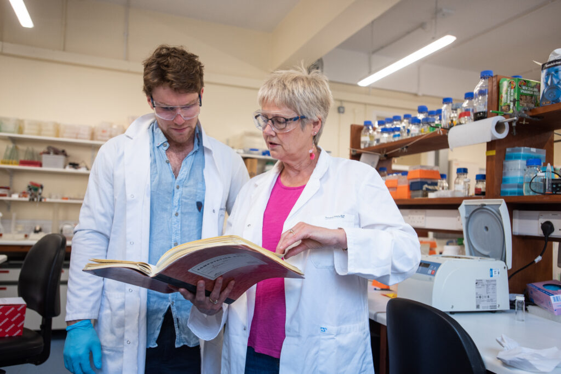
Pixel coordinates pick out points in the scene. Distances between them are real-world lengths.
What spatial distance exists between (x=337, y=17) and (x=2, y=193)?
164 inches

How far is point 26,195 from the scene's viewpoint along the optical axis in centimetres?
446

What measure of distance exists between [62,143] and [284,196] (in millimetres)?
4398

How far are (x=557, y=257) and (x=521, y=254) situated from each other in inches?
9.3

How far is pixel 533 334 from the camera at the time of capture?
59.8 inches

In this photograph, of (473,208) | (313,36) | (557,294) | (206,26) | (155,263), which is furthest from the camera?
(206,26)

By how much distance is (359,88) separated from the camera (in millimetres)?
6613

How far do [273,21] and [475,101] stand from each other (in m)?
4.12

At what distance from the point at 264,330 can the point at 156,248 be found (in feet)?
1.61

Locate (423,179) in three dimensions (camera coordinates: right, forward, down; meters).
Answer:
(0.99, 2.71, -0.05)

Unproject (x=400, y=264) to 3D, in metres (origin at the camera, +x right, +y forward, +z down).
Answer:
(0.35, 1.13, 0.22)

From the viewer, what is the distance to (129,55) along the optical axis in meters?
5.20

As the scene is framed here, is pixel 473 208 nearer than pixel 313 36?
Yes

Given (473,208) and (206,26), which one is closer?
(473,208)

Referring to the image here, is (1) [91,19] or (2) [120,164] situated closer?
(2) [120,164]

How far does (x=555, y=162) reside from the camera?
5344 mm

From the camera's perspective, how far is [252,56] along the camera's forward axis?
5.88m

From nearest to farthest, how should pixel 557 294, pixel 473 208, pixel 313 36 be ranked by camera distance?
pixel 557 294
pixel 473 208
pixel 313 36

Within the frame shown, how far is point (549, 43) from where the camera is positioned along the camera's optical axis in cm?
586

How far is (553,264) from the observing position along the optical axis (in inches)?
85.8

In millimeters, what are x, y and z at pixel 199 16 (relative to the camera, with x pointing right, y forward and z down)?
(-1135, 5492, -2393)

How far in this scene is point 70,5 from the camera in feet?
16.3

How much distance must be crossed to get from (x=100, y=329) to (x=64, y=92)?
14.6ft
